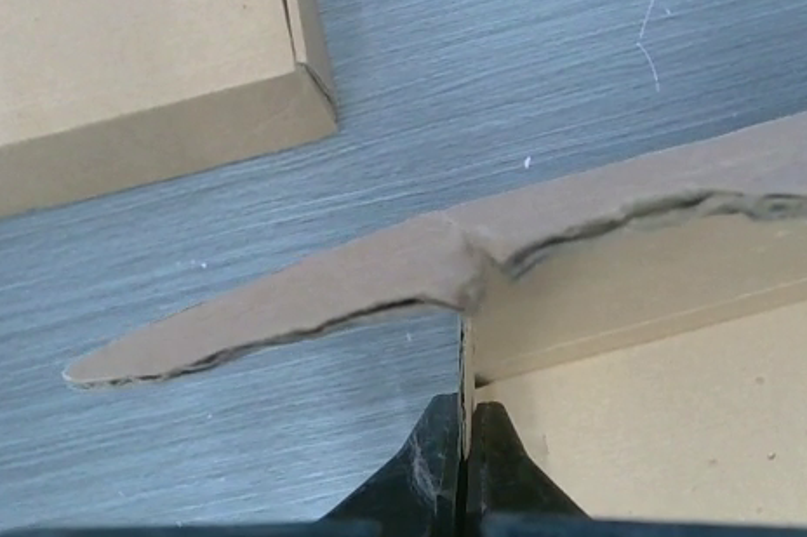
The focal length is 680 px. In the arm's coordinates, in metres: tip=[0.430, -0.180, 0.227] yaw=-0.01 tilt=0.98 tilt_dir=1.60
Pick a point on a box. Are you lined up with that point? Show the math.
Box: pixel (101, 53)
Spot straight below the gripper: (483, 401)
Offset right in the picture: about -0.182 m
Offset up in the picture: about 0.161 m
Picture right, in the arm's axes = (cos(yaw), sin(yaw)) = (cos(-0.01), sin(-0.01)) = (1.000, -0.010)
Picture up, in the arm's axes = (-sin(yaw), cos(yaw)) = (0.010, 1.000)
Move = offset right * picture right + offset up * picture up = -0.182 * (1.000, -0.010) + 0.161 * (0.010, 1.000) = (-0.180, 0.163) m
New position = tip + move = (0.430, -0.180) + (-0.180, 0.163) = (0.250, -0.017) m
Length of the move = sqrt((-0.180)^2 + 0.163^2) = 0.243 m
Lined up (within 0.02 m)? 0.243 >= 0.02, so no
